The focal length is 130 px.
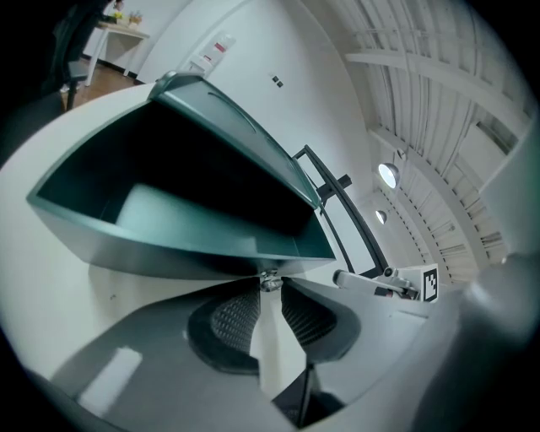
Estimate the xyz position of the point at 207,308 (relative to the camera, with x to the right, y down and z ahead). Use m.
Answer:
(-0.034, 0.050, 0.056)

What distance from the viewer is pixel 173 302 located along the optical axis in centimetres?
5.2

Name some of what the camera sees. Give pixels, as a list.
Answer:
- lid (228,116)
- small metal clasp (271,282)

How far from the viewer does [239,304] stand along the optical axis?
0.077m

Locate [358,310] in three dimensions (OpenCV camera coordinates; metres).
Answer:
(0.044, 0.048, 0.048)

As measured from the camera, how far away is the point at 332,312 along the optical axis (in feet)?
0.175

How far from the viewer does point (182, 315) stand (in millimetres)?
44

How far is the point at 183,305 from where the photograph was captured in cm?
5.2

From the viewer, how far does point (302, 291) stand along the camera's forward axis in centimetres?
7.6

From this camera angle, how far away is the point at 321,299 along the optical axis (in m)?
0.065

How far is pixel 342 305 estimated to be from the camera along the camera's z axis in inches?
2.22
